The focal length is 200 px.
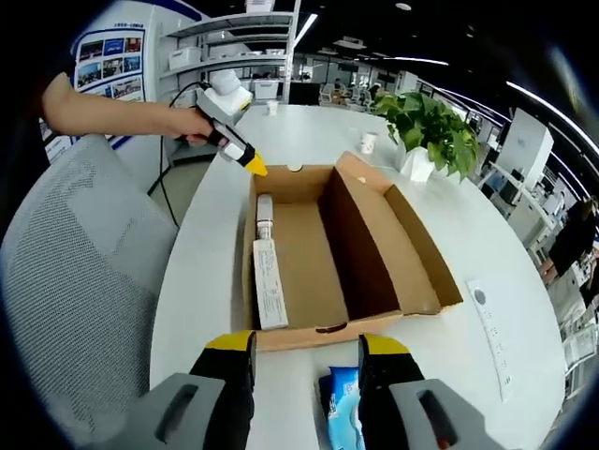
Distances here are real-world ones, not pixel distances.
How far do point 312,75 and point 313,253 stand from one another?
6.412 m

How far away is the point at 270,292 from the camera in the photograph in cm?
20.3

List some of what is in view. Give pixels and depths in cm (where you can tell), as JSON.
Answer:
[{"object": "grey mesh chair", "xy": [84, 280]}, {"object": "soft blue pack", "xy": [342, 403], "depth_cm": 15.1}, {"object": "tube", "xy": [265, 214], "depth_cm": 33.4}, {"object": "flat white strip", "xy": [491, 334]}]

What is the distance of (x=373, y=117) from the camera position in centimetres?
135.2

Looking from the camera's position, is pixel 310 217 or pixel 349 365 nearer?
pixel 349 365

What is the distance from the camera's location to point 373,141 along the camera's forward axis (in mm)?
633

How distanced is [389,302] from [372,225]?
0.116 m

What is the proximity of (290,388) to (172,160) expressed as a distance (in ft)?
8.721

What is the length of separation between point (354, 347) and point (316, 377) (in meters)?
0.063

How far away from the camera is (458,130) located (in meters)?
0.375

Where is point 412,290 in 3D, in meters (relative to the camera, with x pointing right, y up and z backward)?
(0.139, -0.064, -0.230)

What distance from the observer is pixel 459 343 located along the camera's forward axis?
227 mm

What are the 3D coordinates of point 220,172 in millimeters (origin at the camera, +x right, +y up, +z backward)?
(-236, 190, -481)

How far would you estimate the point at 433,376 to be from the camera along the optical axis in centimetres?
19.4

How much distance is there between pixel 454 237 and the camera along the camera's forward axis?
0.407 metres

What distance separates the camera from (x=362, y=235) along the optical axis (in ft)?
0.859

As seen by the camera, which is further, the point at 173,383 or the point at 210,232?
the point at 210,232

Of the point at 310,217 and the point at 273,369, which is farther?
the point at 310,217
